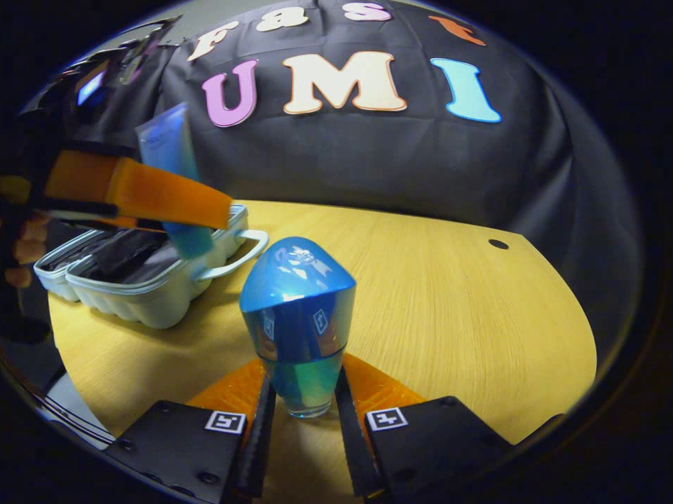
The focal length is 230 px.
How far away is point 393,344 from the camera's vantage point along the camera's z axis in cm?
20.0

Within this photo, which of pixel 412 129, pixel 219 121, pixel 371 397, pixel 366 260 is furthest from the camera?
pixel 219 121

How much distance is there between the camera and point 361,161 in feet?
1.970

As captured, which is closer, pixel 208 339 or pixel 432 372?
pixel 432 372

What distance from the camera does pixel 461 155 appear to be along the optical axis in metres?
0.506

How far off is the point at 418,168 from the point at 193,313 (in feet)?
2.094

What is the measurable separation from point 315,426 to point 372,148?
673 mm

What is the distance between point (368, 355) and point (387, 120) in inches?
25.09

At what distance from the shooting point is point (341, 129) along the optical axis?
22.28 inches

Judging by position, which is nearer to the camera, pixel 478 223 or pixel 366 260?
pixel 366 260

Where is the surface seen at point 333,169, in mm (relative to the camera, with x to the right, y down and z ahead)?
(-3, -281, 635)

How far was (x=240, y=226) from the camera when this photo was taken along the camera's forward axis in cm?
36.3

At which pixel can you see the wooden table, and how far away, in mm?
[451,307], 249 mm

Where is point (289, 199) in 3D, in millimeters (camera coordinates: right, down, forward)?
(-156, -201, 727)

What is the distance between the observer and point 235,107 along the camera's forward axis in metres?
0.567

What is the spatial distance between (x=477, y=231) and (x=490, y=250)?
14.2 centimetres

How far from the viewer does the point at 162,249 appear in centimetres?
35.7

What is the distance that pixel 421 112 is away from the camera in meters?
0.483

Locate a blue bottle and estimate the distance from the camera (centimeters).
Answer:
[298,316], 6.5 centimeters
